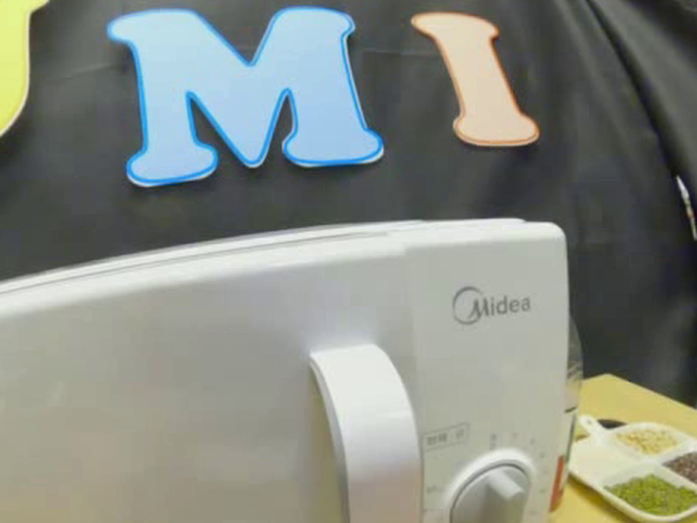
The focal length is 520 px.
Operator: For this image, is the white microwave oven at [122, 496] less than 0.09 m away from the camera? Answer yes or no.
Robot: no
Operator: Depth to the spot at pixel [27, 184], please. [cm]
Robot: 54.5 cm
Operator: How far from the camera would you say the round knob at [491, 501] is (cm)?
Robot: 18.2 cm
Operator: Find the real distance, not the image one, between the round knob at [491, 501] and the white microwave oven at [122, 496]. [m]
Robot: 0.147 m
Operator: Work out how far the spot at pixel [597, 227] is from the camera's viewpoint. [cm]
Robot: 83.0 cm
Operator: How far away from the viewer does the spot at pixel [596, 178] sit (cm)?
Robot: 84.6 cm
